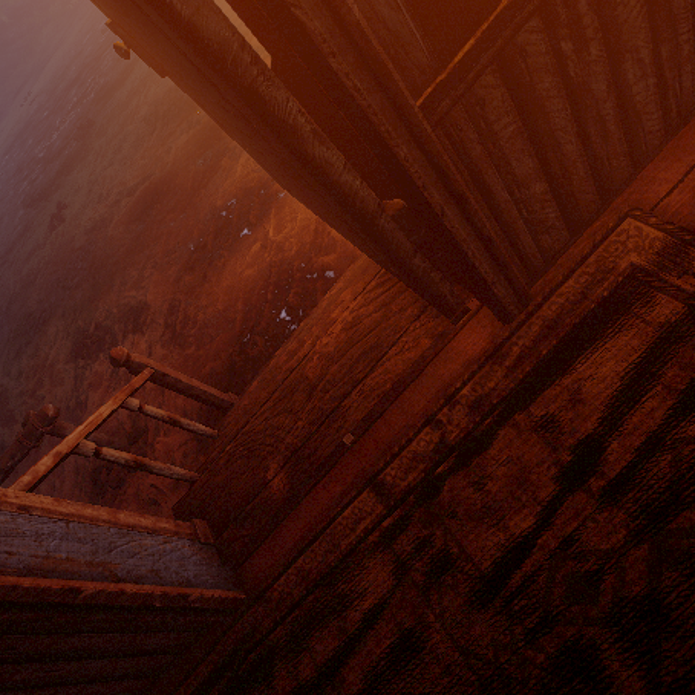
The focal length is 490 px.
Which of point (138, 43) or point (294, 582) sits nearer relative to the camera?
point (294, 582)

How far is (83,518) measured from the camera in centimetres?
172

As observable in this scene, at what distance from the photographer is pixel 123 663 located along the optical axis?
72.4 inches

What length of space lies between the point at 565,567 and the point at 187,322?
14.4 ft

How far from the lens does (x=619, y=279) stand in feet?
5.32

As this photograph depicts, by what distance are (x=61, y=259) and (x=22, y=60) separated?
55.9 ft

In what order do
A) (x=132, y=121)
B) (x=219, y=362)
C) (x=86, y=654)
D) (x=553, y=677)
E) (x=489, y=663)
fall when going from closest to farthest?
(x=553, y=677), (x=489, y=663), (x=86, y=654), (x=219, y=362), (x=132, y=121)

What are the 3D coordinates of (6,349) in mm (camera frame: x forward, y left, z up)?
(7962, 5561, -57)

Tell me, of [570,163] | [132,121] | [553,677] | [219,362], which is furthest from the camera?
[132,121]

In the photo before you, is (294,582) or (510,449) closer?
(510,449)

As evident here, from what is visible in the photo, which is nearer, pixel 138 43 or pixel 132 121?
pixel 138 43

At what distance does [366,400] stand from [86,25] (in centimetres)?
1968

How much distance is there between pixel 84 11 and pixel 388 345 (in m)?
21.5

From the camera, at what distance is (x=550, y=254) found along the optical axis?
1.76 metres

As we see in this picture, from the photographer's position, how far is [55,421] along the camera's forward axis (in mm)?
4202

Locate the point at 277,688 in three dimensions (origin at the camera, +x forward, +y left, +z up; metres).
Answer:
(1.70, 0.25, -1.23)

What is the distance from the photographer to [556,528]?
1.41 meters

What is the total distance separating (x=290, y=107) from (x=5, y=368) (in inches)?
331

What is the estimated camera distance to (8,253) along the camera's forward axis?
413 inches

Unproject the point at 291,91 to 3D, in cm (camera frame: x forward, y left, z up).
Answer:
(129, 14, 65)

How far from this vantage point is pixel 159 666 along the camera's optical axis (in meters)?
1.98

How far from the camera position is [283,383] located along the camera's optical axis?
231 centimetres

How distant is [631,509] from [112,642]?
180 cm
